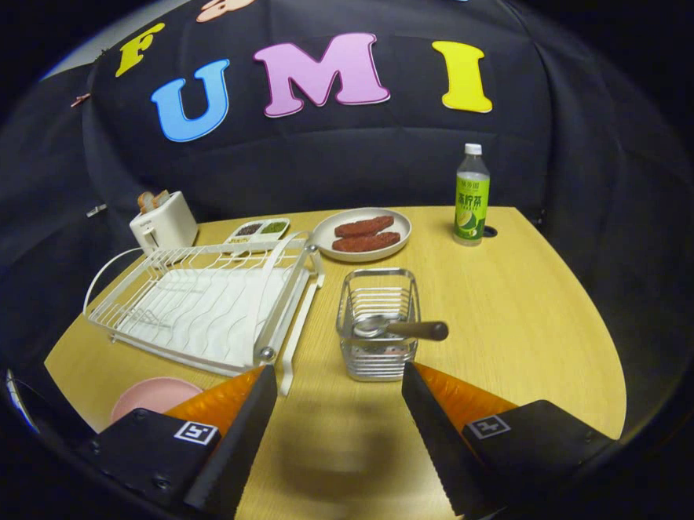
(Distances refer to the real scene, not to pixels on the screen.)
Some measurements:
The spot at (465, 438) and the spot at (443, 108) sit about 77.0 cm from each other.
The spot at (167, 231) and the spot at (221, 325) sit about 35.6 cm from each other.
The spot at (155, 402) and the spot at (158, 329) sit about 17.2 cm from each other.
In camera coordinates, the spot at (158, 329) has a depth of 34.2 cm.
The range from the camera to the spot at (337, 168) is 68.9 cm.
